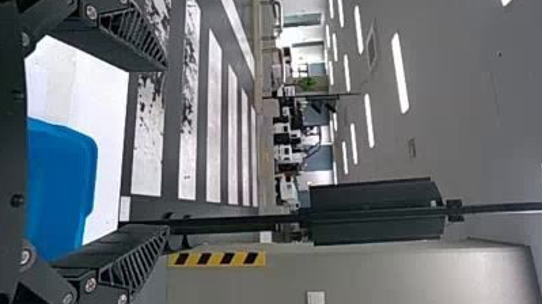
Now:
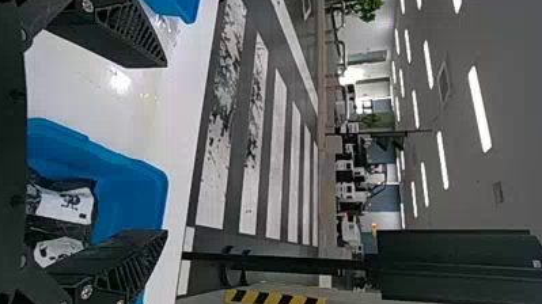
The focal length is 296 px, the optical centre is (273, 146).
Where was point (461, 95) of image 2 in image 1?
[385, 60]
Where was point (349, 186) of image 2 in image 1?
[286, 148]
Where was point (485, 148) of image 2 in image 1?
[403, 109]
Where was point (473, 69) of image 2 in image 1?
[396, 36]
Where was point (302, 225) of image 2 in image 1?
[242, 188]
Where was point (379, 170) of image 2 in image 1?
[314, 132]
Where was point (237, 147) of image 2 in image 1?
[171, 112]
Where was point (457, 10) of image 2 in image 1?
out of view
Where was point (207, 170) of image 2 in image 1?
[139, 137]
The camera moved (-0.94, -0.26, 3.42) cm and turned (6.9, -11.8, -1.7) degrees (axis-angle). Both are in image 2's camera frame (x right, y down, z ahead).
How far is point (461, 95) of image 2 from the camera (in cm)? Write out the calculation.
In image 1: (385, 60)
Lens distortion: small
Corrected for the turn = (385, 60) rotated by (-6.9, 11.8, 1.7) degrees = (460, 95)
Shift in x = 460 - 461 = -1 px, too small to triangulate
Depth ≈ 500.7 cm
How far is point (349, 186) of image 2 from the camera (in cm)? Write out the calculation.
In image 1: (286, 148)
Lens distortion: small
Corrected for the turn = (286, 148) rotated by (-6.9, 11.8, 1.7) degrees = (348, 186)
Shift in x = 348 - 349 = -1 px, too small to triangulate
Depth ≈ 974.8 cm
